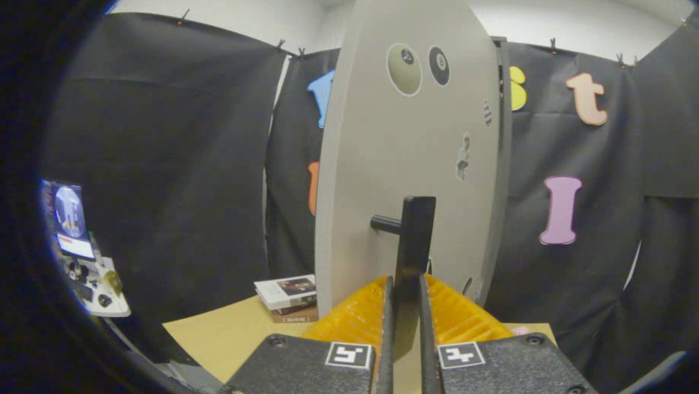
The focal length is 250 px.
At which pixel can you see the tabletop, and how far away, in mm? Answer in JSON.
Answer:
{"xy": [228, 337], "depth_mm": 623}

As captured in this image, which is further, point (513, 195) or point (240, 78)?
point (240, 78)

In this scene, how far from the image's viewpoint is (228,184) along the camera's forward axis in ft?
3.69

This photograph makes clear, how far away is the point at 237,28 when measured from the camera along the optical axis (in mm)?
1117

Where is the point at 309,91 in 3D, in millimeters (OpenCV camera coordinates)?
(-237, -630, 1215)

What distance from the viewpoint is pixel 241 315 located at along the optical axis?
0.79 m

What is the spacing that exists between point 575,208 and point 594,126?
0.42m

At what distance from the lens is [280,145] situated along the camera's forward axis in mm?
1238

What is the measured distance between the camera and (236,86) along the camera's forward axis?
1063mm

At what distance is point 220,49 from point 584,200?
184.7 centimetres

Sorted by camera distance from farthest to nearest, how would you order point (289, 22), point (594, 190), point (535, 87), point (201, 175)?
point (289, 22)
point (201, 175)
point (535, 87)
point (594, 190)

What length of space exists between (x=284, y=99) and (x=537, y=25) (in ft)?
4.98

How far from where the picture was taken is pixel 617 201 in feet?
1.84

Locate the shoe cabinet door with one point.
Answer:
(407, 155)

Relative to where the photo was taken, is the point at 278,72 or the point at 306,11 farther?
the point at 306,11

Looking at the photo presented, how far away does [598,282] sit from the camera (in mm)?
598

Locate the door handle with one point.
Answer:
(412,261)

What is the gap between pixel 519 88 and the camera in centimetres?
76.0

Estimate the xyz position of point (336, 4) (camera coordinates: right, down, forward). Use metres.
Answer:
(-0.261, -1.973, 1.617)

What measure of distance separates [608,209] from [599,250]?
20.6 cm
